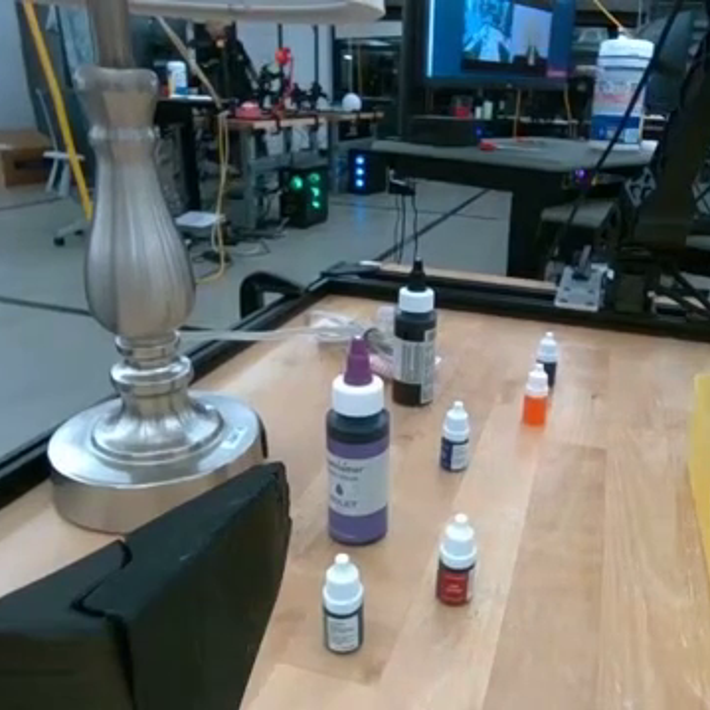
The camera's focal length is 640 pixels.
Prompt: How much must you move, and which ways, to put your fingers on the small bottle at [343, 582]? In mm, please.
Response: left: 53; down: 132; forward: 135

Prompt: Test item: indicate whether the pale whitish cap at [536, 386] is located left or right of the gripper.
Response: right

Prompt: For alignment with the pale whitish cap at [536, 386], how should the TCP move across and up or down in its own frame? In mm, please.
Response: right: 66; down: 136

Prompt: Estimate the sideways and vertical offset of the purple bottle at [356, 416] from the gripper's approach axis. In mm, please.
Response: left: 53; down: 84

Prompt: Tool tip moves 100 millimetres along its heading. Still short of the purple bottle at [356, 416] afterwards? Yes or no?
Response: Yes.

